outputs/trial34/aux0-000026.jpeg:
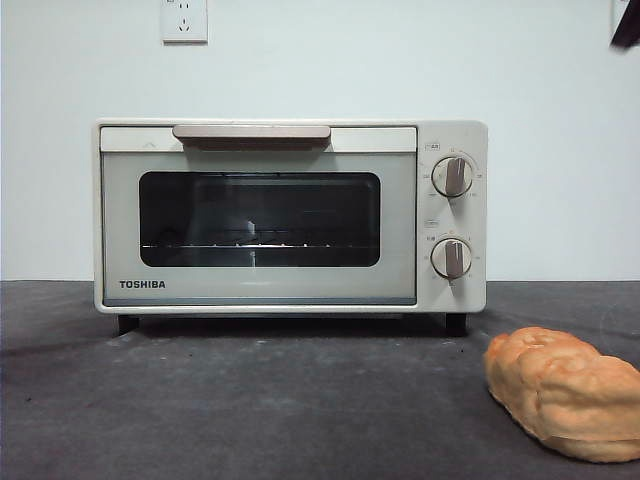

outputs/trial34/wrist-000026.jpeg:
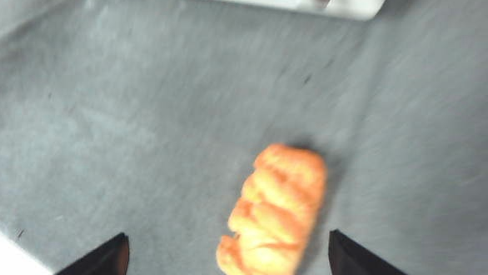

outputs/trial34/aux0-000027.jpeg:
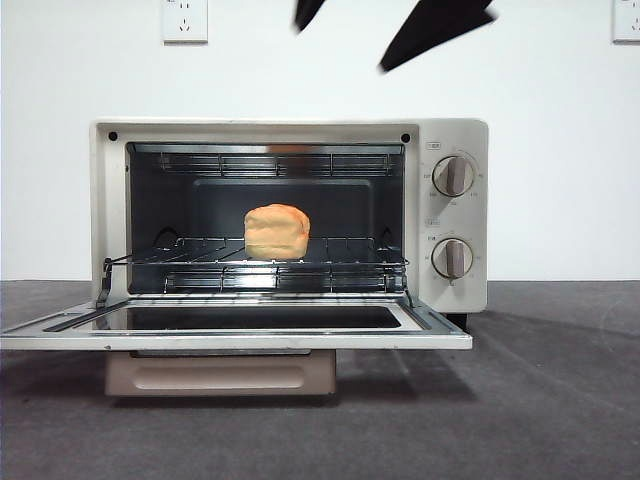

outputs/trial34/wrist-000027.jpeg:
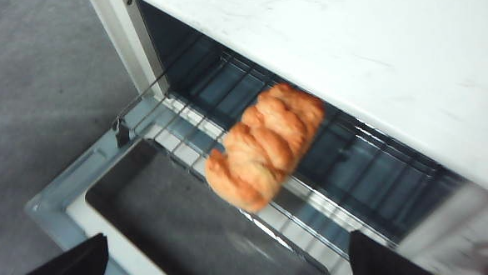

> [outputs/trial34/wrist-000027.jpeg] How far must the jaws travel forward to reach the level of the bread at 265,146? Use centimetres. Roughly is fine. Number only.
14
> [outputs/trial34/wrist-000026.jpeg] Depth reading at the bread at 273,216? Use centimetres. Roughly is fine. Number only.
26
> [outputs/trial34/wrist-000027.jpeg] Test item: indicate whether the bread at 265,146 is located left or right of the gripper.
right
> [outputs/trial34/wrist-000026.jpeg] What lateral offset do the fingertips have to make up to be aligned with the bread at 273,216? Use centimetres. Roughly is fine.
right: 3
